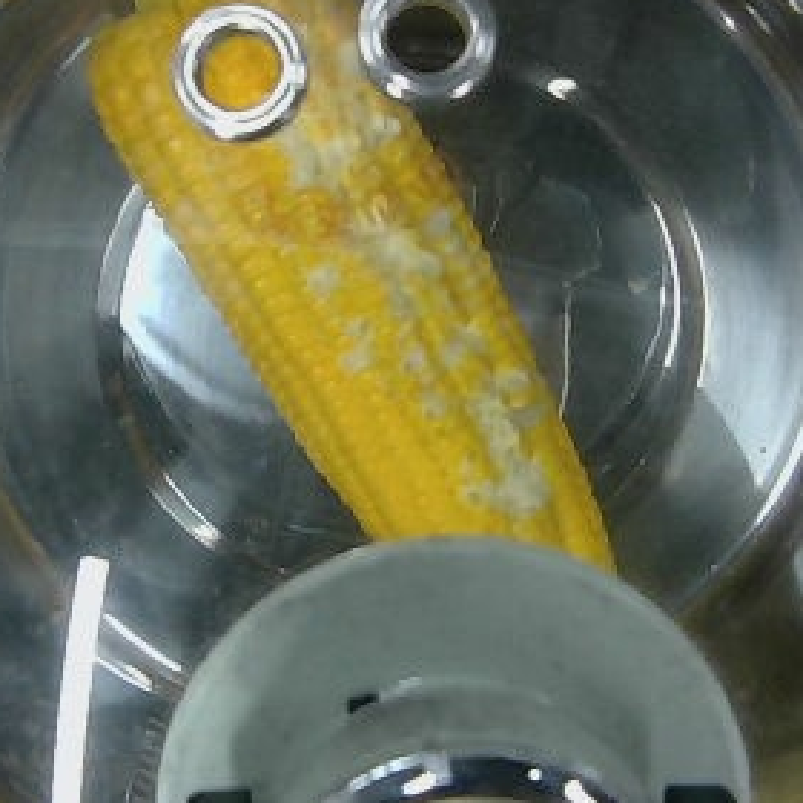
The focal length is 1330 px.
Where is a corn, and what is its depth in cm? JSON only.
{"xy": [325, 230], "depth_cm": 24.1}
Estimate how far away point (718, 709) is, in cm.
16.4
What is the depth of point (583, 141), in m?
0.272
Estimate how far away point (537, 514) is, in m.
0.258
